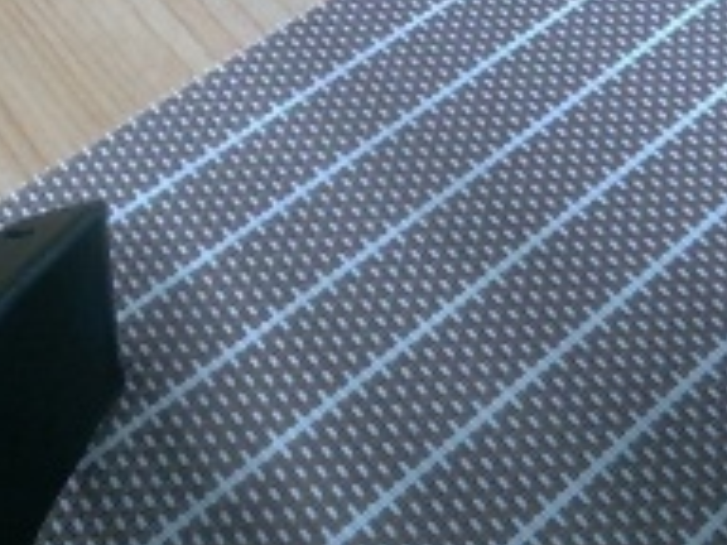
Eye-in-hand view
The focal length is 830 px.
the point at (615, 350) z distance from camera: 10.3 cm
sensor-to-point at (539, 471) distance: 9.8 cm
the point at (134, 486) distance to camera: 9.7 cm
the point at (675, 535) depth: 9.5 cm
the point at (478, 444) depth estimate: 9.9 cm
